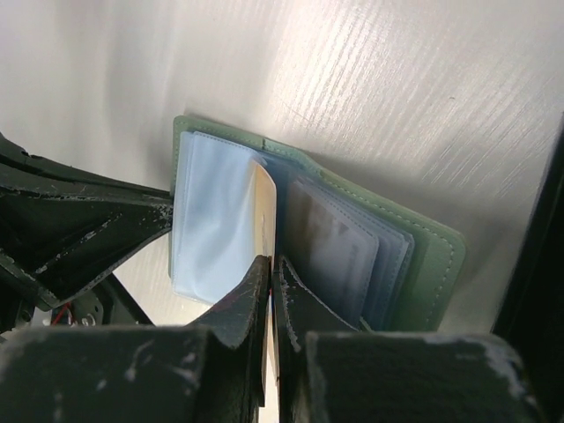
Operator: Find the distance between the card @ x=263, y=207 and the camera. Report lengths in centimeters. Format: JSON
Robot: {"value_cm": 15.3}
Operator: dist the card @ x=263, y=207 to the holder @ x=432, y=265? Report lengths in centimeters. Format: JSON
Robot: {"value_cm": 7.2}
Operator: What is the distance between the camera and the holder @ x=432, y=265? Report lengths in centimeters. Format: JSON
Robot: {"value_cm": 12.0}
